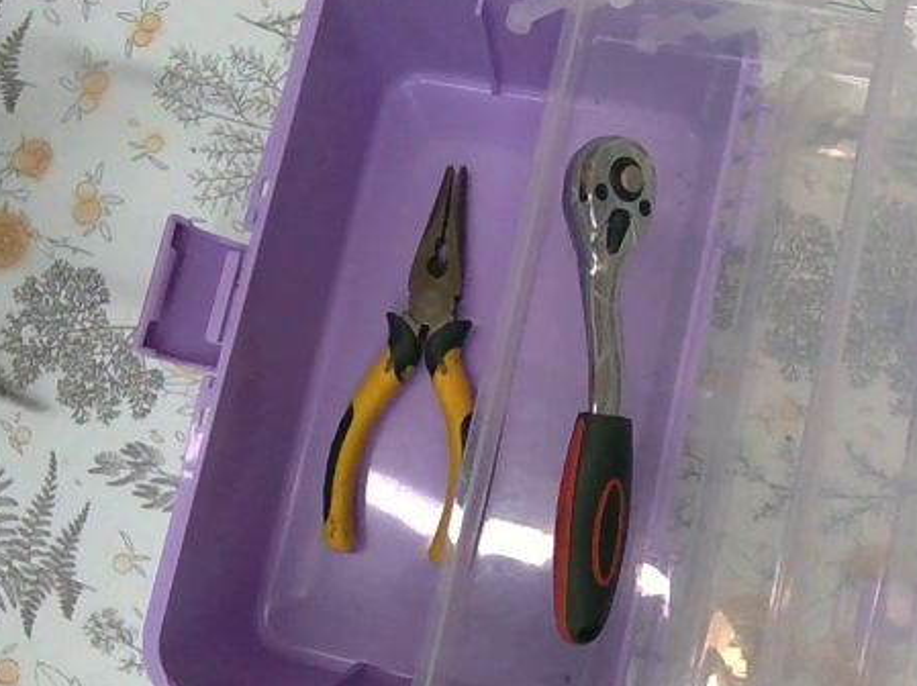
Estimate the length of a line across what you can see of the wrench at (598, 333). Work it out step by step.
True span: about 14.7 cm
Edges: (575, 641), (613, 136)
Span in the image = sqrt((613 - 575)^2 + (641 - 136)^2) = 506 px
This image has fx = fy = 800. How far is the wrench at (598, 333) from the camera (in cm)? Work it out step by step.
Distance = focal length * true span / span in the image = 800 * 14.7 / 506 = 23.2 cm
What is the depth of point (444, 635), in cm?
22.3
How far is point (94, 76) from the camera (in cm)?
35.9
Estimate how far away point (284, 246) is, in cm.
28.2
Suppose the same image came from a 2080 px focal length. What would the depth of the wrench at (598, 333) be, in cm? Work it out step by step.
Distance = focal length * true span / span in the image = 2080 * 14.7 / 506 = 60.4 cm
